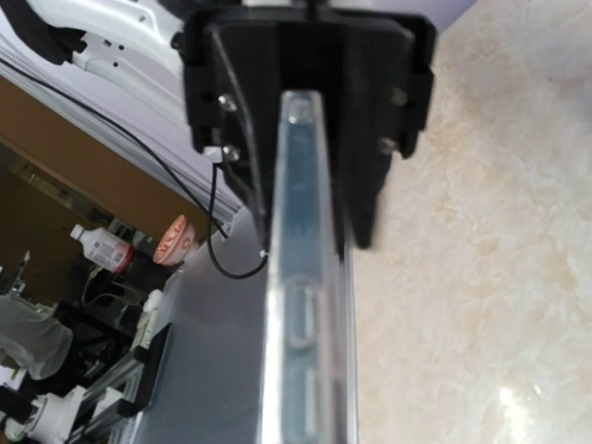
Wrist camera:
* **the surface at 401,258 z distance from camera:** 0.423 meters
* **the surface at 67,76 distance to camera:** 0.724 meters
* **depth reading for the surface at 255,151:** 0.132 meters
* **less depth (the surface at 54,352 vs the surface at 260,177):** the surface at 260,177
